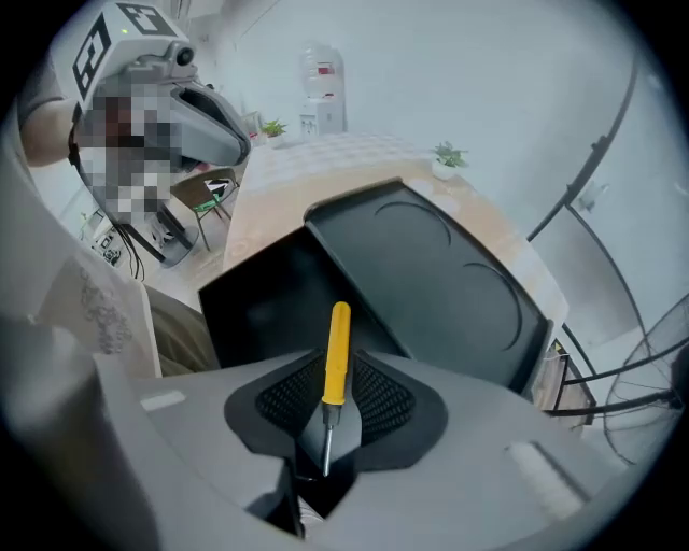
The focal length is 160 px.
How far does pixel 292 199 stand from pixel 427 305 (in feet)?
0.957

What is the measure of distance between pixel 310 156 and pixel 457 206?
0.404 meters

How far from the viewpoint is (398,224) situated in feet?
0.503

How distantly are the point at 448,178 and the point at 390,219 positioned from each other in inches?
12.65

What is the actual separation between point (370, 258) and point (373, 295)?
1.28 inches

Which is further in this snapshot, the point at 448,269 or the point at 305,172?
the point at 305,172

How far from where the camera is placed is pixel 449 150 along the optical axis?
29.1 centimetres

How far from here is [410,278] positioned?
0.123 meters

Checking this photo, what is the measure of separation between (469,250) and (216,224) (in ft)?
6.630

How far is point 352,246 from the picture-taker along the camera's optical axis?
0.459 feet

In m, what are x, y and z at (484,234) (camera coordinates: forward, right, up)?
(0.245, 0.266, 0.071)

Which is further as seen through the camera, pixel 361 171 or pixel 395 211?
pixel 361 171

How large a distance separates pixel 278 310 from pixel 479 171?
556 millimetres

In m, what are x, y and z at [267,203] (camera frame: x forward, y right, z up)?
(0.286, -0.148, 0.132)

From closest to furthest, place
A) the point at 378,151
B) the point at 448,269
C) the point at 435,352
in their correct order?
the point at 435,352 < the point at 448,269 < the point at 378,151

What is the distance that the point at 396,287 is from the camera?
119mm

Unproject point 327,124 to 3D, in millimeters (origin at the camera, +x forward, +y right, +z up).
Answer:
(1073, -133, 1226)

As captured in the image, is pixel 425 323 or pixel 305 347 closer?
pixel 425 323

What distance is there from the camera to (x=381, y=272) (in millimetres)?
126

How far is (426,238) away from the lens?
0.144m

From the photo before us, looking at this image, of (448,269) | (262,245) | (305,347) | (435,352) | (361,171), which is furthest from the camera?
(361,171)

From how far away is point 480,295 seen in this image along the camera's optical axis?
112 mm

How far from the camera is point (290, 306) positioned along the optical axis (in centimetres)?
17.7
